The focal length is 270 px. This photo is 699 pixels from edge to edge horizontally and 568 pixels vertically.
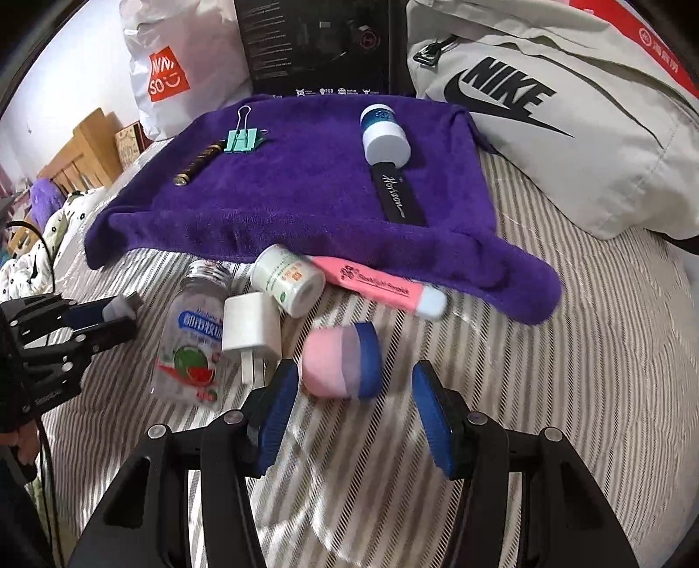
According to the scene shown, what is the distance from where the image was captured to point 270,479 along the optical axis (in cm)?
10.3

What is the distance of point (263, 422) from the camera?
2.91 inches

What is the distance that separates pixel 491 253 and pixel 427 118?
192 mm

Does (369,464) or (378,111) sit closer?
(369,464)

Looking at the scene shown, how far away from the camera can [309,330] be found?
0.143 m

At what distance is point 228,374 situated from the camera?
0.132 metres

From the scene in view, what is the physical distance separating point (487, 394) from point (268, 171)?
9.30 inches

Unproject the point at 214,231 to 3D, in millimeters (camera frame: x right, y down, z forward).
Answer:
(-88, -41, 149)

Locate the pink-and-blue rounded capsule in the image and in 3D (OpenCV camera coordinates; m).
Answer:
(343,365), at (-0.005, 0.030, 0.114)

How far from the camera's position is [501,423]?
11.0cm

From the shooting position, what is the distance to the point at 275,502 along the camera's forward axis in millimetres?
97

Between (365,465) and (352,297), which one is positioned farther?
(352,297)

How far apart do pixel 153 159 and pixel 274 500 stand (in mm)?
343

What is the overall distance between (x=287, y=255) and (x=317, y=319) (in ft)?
0.126

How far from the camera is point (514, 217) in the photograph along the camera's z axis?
0.180m

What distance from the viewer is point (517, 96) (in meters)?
0.150

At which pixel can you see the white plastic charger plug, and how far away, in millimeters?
(251,329), 117 millimeters

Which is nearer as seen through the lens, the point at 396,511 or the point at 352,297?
the point at 396,511

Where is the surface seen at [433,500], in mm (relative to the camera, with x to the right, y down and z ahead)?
(36, 95, 95)
